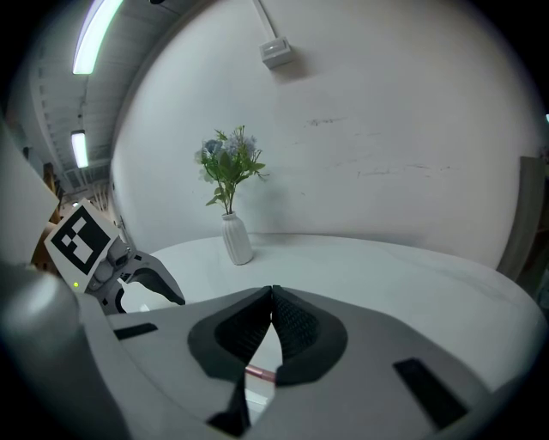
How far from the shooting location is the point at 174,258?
39.9 centimetres

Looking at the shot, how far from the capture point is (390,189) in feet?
0.865

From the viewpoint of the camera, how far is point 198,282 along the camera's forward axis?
0.259 metres

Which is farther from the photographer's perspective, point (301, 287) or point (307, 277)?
point (307, 277)

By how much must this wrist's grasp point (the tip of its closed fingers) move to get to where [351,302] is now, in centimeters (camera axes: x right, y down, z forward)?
(11.9, 6.5, 4.7)

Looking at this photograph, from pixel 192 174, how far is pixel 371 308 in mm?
696

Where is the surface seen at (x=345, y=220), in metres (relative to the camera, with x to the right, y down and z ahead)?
(0.199, -0.001, 0.336)

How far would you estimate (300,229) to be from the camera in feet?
1.304

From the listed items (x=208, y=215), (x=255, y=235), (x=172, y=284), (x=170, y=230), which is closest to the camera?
(x=172, y=284)

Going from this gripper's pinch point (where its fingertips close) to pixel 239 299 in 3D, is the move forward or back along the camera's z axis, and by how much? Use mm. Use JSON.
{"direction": "back", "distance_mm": 20}

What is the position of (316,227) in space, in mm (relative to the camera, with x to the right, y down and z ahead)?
(125, 19, 376)

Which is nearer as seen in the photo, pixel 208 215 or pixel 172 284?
pixel 172 284

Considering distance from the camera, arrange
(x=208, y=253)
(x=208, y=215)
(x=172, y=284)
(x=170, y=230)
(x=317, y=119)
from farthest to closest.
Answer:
(x=170, y=230) → (x=208, y=215) → (x=208, y=253) → (x=317, y=119) → (x=172, y=284)

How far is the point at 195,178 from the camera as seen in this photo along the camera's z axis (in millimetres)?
500

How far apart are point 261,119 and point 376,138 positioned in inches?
12.51

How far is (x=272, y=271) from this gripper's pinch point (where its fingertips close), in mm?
161

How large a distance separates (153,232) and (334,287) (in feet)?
4.372

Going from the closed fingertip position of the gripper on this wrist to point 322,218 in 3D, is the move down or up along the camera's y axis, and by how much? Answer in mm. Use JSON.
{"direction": "up", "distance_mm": 59}

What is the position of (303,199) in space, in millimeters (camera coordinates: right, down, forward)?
(84, -61, 365)

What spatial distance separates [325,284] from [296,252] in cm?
12.1

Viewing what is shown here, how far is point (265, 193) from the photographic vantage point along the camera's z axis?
0.404 metres

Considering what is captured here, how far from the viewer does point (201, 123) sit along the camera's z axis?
39.6 centimetres

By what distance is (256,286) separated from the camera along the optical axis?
227 millimetres

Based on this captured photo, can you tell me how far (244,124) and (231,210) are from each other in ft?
0.924

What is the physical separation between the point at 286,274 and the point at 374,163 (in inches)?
13.30

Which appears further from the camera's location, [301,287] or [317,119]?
[317,119]

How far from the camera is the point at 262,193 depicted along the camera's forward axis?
1.339 feet
